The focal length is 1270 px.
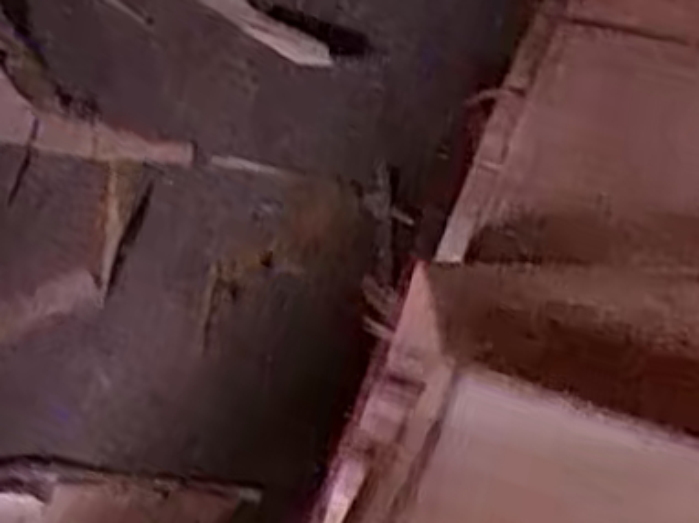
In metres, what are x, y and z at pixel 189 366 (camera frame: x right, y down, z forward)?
(-0.171, 0.113, 1.374)

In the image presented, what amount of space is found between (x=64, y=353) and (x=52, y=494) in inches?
8.46

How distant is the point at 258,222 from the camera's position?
143.3 cm

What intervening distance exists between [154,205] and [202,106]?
0.323 meters

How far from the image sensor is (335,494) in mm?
743

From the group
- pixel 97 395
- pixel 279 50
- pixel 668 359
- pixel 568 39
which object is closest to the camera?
pixel 668 359

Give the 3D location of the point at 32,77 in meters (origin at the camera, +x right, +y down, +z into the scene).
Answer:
(-0.401, -0.231, 1.655)

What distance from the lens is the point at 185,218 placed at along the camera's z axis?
146.6 cm

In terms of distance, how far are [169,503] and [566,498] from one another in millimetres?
643

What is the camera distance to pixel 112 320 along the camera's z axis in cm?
143.2

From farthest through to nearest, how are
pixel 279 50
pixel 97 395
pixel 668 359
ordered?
pixel 279 50 → pixel 97 395 → pixel 668 359

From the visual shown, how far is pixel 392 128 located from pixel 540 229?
0.833 m

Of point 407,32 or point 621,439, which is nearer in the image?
point 621,439

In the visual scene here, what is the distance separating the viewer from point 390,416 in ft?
2.518

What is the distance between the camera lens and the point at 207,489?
119.6cm

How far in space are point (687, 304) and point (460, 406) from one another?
0.168 meters

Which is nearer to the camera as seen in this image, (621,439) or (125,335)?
(621,439)

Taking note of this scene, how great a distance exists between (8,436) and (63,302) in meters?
0.169

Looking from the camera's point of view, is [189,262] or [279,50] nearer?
[189,262]

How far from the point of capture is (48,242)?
1.545 meters

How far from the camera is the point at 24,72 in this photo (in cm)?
165.8

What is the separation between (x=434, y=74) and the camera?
162.2 cm

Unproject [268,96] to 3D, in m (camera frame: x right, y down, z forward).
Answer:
(-0.107, -0.218, 1.712)
